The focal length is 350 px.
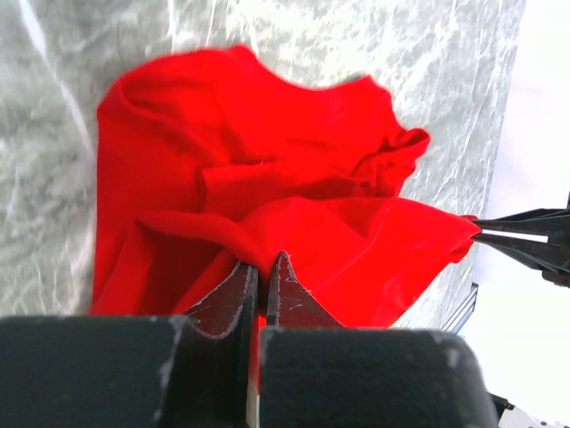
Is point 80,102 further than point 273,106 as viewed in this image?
No

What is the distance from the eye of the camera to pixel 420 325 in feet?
1.855

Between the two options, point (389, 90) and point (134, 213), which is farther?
point (389, 90)

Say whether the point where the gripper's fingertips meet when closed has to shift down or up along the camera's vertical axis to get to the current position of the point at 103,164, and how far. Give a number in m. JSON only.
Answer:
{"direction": "up", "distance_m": 0.042}

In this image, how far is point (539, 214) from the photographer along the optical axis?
0.288 metres

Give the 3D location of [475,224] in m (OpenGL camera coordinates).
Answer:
(0.154, -0.006, -0.279)

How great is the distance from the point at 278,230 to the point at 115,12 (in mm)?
120

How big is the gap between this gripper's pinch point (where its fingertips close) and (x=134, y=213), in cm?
7.7

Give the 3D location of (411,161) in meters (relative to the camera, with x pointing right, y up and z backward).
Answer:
(0.125, 0.053, -0.340)

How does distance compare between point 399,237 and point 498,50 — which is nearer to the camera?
point 399,237

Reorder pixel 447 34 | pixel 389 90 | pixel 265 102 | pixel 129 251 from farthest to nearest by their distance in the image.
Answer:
pixel 447 34 > pixel 389 90 > pixel 265 102 > pixel 129 251

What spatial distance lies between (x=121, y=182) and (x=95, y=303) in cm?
6.4

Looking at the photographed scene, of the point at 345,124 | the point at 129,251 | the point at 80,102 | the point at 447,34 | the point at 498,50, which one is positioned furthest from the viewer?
the point at 498,50

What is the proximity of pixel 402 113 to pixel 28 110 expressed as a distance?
1.008 feet

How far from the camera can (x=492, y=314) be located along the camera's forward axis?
30.05 inches

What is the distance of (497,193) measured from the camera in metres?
0.653

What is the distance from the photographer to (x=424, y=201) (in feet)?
1.445

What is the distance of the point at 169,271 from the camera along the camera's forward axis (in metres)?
0.181

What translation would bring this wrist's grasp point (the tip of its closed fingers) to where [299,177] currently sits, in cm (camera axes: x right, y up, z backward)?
(1.7, 4.5, -9.8)

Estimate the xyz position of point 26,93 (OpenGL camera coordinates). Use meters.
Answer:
(-0.103, 0.049, -0.138)

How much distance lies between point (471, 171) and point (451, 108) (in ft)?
0.519

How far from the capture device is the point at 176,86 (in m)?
0.174

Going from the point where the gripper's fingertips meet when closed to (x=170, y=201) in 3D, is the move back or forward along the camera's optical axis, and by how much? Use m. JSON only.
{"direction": "forward", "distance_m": 0.038}

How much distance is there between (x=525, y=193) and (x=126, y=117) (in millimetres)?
684

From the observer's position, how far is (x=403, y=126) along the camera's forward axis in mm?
351

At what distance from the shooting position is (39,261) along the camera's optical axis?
158 mm

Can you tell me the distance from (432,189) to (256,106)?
12.44 inches
